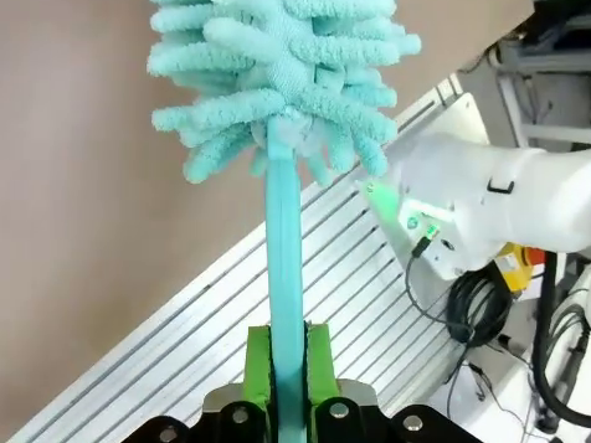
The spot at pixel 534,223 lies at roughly 44.0cm from the camera.
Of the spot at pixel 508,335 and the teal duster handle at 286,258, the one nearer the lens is the teal duster handle at 286,258.
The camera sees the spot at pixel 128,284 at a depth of 32.5cm.
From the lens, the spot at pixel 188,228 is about 34.0cm away.
